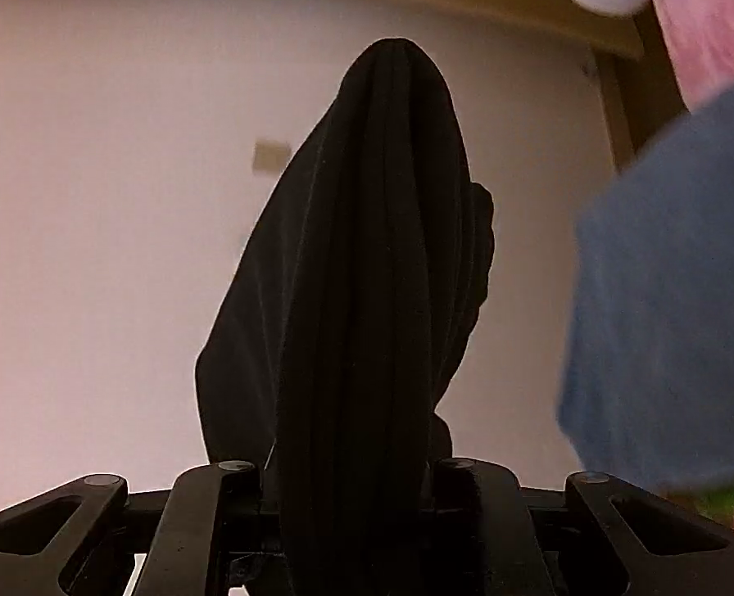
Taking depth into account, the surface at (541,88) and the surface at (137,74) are 1.16 m apart.
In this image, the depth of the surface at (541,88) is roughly 1.71 m.
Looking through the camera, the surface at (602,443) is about 0.45 m away.
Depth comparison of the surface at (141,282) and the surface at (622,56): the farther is the surface at (622,56).
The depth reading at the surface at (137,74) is 1.51 m.
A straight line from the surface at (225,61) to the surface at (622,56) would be 1.21 m long.
